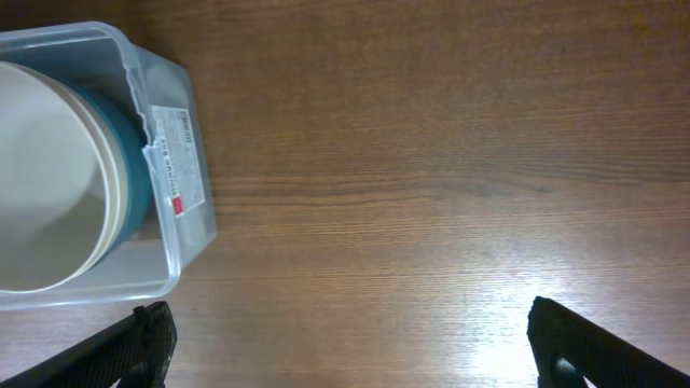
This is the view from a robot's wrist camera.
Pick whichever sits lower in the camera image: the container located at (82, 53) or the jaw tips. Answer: The jaw tips are lower in the camera image.
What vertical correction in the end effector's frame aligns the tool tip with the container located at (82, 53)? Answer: The TCP, moving up or down in the end effector's frame to center on the container located at (82, 53), needs to go 5.9 centimeters up.
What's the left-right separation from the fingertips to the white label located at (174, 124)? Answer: For the white label located at (174, 124): 12.9 centimeters to the left.
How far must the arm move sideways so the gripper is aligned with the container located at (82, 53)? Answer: Looks like 18.9 centimeters to the left.
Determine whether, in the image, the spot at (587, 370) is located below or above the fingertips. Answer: The spot at (587, 370) appears below the fingertips in the image.
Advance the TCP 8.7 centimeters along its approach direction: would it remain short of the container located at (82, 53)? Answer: yes
